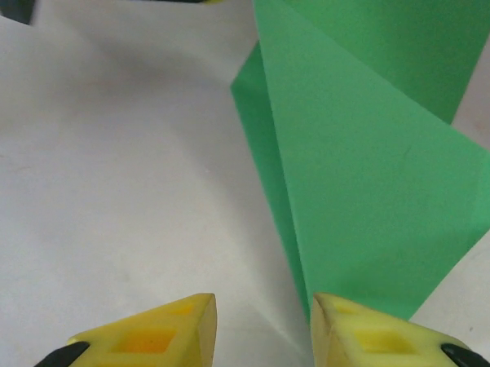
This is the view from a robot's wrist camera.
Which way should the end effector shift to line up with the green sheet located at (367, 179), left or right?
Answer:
From what I can see, right.
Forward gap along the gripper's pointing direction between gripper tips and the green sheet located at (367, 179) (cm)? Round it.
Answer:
Around 5 centimetres to go.
